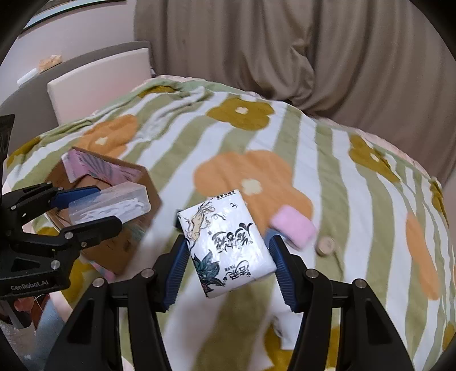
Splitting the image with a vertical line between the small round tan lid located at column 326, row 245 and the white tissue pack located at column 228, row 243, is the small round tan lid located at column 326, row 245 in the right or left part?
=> Right.
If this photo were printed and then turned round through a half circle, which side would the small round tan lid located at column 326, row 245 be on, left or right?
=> Left.
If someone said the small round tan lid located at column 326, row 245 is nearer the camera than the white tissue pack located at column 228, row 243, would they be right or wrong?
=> Wrong.
